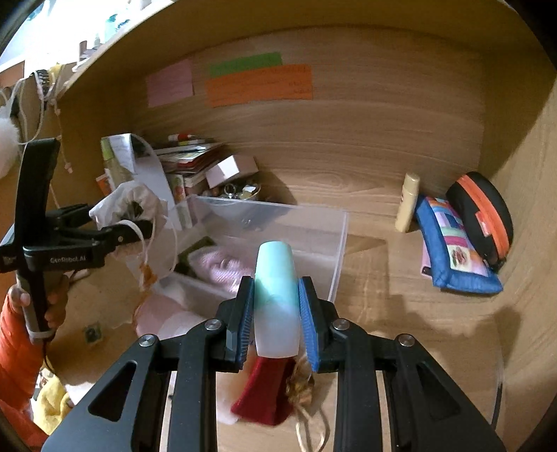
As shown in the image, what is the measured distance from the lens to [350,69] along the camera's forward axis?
266 millimetres

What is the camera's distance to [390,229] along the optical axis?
351 mm

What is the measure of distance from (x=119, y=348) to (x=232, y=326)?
0.247 meters

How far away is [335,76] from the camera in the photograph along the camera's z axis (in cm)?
28.0

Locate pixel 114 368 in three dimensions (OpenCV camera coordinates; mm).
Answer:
(-53, 46, 43)

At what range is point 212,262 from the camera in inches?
7.35

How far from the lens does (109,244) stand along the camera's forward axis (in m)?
0.134

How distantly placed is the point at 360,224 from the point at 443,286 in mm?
200

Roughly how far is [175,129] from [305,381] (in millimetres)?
518

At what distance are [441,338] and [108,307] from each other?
45.8 centimetres

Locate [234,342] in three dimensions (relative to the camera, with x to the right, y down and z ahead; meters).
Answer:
(-0.015, 0.040, 0.067)

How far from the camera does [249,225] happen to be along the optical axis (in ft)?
1.109

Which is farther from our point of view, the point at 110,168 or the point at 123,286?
the point at 110,168

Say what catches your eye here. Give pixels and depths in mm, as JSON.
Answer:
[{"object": "red cloth", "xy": [266, 394], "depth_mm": 124}, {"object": "mint tube", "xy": [276, 295], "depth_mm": 106}]

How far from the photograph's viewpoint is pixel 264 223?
324mm

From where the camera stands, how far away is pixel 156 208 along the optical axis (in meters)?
0.179

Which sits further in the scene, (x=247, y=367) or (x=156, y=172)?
(x=156, y=172)

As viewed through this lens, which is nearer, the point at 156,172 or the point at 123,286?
the point at 123,286
